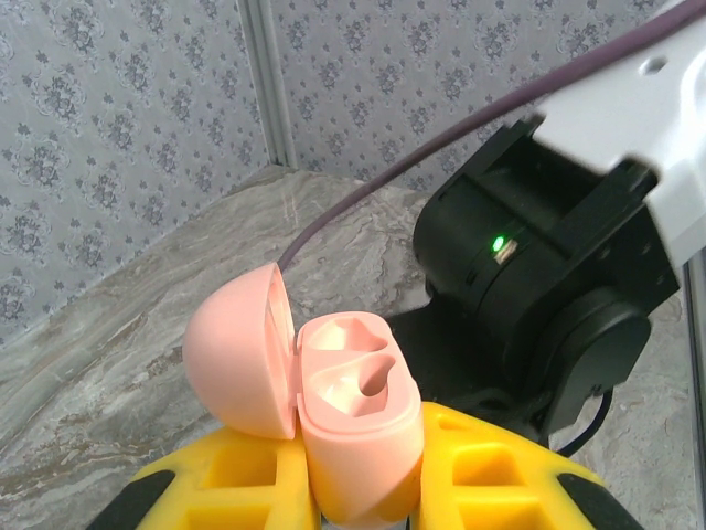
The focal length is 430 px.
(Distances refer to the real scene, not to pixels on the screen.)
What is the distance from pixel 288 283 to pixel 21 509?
34.0 cm

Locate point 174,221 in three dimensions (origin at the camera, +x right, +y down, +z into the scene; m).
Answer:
(-0.310, -0.075, 0.729)

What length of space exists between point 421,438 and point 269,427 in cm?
2.4

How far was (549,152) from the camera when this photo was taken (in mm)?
148

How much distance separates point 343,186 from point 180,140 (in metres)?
0.282

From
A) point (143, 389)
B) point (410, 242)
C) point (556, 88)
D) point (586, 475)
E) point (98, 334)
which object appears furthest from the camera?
point (410, 242)

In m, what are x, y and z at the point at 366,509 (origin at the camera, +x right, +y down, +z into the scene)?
(0.001, 0.038, 0.066)

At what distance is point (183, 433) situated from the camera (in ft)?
1.346

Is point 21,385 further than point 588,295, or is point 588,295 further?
point 21,385

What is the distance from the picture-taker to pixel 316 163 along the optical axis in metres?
0.912

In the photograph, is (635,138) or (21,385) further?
(21,385)

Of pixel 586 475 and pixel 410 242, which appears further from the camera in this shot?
pixel 410 242

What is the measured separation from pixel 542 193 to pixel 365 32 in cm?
66.2

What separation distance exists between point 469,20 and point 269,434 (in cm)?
69.6

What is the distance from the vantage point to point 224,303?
7.1 centimetres

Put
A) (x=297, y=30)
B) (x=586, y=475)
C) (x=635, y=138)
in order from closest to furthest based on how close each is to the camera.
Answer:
(x=586, y=475)
(x=635, y=138)
(x=297, y=30)

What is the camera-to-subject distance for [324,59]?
2.507 feet

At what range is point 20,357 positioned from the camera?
19.79 inches

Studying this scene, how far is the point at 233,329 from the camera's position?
0.212 feet

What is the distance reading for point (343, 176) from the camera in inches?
35.20

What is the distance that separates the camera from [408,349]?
0.178 metres

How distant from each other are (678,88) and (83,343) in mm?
591

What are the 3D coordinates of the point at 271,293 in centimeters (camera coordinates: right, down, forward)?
(-1.6, 0.5, 7.9)
